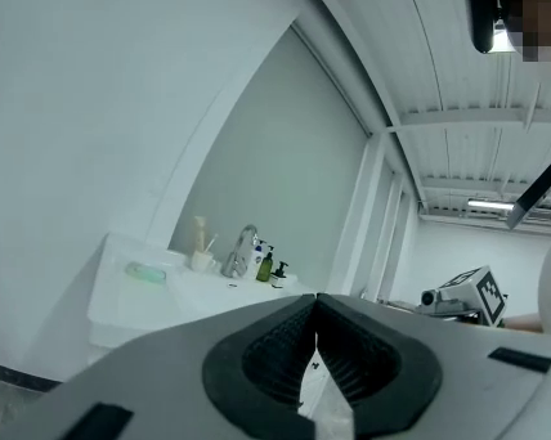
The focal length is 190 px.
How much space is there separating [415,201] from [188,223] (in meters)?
3.696

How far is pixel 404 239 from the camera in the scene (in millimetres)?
2797

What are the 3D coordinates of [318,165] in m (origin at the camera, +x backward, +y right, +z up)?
(-1.503, 0.344, 0.444)

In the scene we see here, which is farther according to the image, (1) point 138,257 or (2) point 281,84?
(2) point 281,84

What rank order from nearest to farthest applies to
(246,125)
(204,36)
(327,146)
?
(204,36) → (246,125) → (327,146)

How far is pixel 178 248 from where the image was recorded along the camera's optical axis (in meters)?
0.925

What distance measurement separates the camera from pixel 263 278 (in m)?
1.004

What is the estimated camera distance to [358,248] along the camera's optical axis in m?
1.829

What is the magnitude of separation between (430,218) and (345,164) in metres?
2.790

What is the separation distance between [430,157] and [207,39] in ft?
9.800

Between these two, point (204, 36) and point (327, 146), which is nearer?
point (204, 36)

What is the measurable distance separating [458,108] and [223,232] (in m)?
2.500

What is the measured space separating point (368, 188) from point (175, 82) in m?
1.855

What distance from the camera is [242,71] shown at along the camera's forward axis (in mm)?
812

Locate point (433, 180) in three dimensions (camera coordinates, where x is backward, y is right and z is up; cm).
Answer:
(-255.9, 263.3, 61.2)

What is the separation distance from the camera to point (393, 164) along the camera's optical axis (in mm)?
2376

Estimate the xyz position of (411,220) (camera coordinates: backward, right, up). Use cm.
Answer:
(-295.0, 240.2, -6.5)

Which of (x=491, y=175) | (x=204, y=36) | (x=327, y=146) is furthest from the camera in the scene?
(x=491, y=175)

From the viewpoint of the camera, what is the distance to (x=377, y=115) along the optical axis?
1.714 metres

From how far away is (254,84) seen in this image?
1023 millimetres

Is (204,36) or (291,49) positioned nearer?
(204,36)

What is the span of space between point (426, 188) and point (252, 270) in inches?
128.87

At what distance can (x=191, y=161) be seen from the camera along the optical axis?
77.0 cm
